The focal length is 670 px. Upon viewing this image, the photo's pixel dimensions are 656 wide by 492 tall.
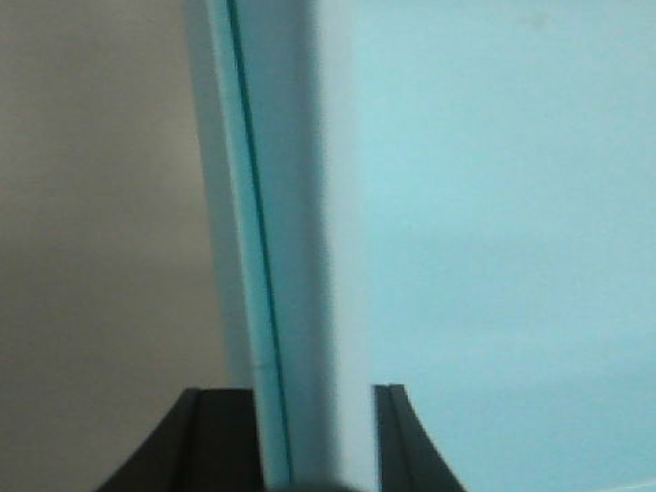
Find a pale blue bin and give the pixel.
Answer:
(517,211)

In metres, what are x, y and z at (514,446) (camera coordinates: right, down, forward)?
(0.057, 0.061, 0.212)

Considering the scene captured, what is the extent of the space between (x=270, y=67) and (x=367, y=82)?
0.116 m

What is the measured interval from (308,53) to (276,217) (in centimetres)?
2.4

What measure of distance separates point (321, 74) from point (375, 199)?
142 millimetres

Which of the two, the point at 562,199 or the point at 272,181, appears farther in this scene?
the point at 562,199

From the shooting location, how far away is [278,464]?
8.3cm

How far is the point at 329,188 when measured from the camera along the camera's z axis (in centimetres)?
7.1

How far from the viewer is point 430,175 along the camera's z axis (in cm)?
19.8

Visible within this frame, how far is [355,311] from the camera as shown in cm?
7.4

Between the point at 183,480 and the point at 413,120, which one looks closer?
the point at 183,480

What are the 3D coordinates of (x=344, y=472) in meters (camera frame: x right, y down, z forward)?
(0.002, 0.025, 0.076)

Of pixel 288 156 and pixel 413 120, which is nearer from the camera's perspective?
pixel 288 156

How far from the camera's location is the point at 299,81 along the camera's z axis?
71mm

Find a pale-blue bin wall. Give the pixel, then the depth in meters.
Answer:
(284, 142), 0.081 meters

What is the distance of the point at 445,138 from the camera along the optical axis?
19.8 centimetres

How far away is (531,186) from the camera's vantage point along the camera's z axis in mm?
205

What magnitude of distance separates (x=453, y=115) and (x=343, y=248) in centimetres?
13.3

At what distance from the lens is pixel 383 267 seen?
0.683 ft
